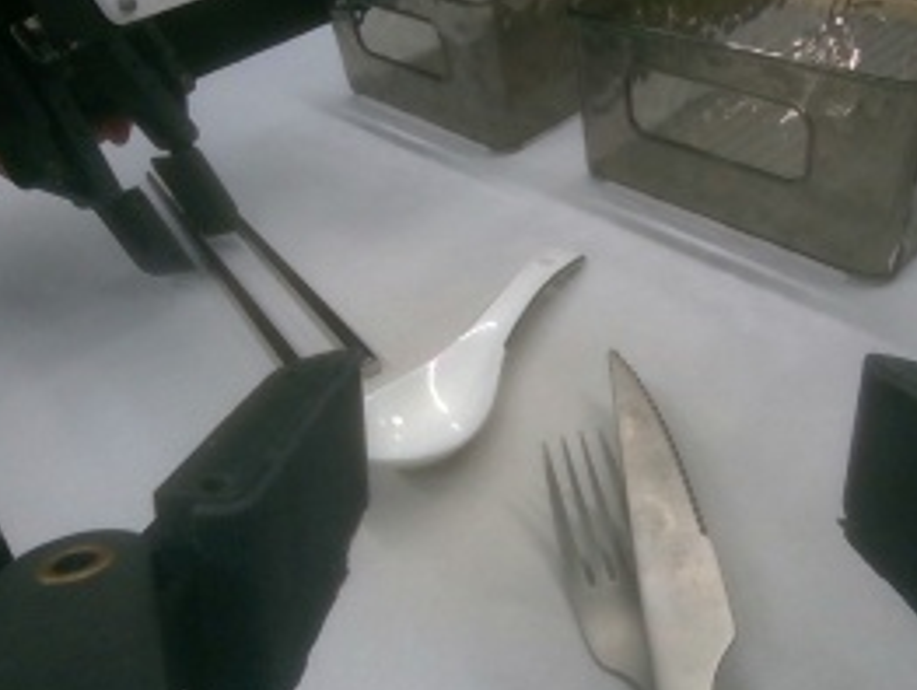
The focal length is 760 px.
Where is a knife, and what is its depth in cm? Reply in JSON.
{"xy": [684, 600], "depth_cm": 17.9}
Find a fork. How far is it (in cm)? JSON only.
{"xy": [593, 530], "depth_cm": 21.6}
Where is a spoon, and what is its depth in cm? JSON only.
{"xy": [428, 408], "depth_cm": 25.1}
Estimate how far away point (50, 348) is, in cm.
31.6
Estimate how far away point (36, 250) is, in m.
0.378
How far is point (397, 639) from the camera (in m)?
0.199
